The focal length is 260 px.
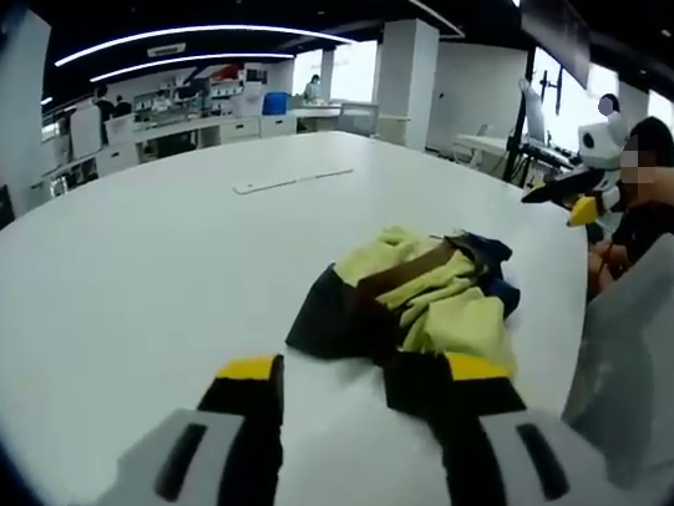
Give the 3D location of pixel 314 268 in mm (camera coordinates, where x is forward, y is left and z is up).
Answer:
(301, 26, -18)

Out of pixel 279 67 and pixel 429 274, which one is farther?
pixel 279 67

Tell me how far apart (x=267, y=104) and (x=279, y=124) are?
318mm

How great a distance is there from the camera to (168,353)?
7.31 inches

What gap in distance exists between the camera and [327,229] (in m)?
0.380

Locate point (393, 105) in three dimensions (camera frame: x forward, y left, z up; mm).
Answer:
(4035, -948, 2601)

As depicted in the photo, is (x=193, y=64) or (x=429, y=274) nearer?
(x=429, y=274)

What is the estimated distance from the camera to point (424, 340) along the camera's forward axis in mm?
183

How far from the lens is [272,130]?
230.0cm

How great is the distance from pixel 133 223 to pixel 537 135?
1.286 meters

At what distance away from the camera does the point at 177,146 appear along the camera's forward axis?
8.376ft

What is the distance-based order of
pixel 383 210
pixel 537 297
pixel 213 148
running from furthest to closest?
pixel 213 148, pixel 383 210, pixel 537 297

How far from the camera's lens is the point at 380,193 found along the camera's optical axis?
0.512 meters

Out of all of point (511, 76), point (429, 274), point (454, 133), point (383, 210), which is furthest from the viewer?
point (454, 133)

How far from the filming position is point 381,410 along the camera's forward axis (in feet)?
0.532

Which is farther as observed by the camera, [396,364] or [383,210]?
[383,210]

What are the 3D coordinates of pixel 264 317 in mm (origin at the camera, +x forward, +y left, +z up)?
(235, 68, -60)

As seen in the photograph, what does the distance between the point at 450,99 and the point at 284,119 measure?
398.7 cm

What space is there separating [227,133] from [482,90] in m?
4.736

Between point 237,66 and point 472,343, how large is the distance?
306.65 inches

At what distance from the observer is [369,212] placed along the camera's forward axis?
0.435m

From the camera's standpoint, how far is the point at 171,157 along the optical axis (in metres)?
0.809

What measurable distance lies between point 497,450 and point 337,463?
12.4 cm
